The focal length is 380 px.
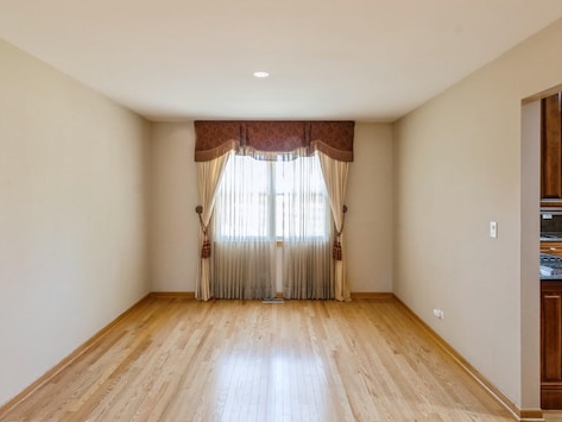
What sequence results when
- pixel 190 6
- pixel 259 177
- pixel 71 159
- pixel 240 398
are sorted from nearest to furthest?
pixel 190 6
pixel 240 398
pixel 71 159
pixel 259 177

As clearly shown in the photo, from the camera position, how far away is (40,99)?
298 centimetres

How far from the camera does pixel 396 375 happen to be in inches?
127

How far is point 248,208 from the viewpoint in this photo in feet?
17.7

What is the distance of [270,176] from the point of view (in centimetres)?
540

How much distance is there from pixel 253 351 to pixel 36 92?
9.53 ft

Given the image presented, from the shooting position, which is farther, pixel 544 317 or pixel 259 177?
pixel 259 177

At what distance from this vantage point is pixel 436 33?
2.38 m

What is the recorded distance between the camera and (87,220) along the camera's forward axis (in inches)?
147

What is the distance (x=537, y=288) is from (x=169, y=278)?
4481mm

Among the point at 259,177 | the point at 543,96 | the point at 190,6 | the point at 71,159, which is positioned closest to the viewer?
the point at 190,6

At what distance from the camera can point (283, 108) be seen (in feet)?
14.8

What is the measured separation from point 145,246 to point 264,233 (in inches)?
65.4

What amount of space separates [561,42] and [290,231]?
3805mm

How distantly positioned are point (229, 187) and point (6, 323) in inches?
126

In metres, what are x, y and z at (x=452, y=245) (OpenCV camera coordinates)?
(1.62, 0.32, 3.59)

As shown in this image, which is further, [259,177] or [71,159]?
[259,177]

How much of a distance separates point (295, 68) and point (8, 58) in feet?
6.75

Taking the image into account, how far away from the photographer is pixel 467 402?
2.80 m

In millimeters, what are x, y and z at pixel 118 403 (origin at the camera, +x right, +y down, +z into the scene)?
(-1166, 1375, 2760)

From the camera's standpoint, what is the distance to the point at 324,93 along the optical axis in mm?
3802

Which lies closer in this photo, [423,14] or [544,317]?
[423,14]

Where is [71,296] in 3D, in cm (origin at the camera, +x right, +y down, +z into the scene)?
(-190, 77, 347)
